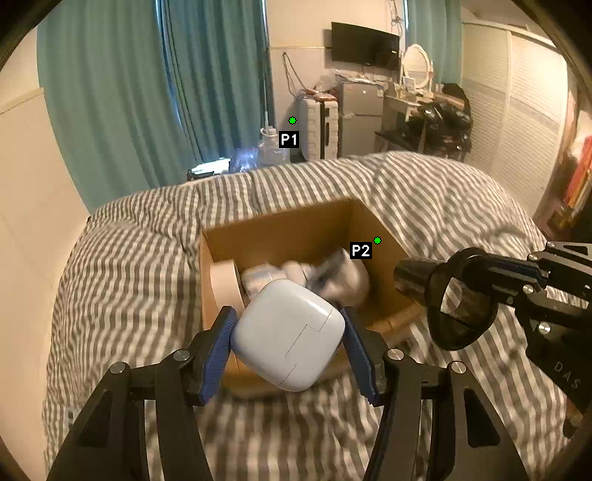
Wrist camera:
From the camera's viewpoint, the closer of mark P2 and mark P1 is mark P2.
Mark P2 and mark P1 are 212.4 centimeters apart.
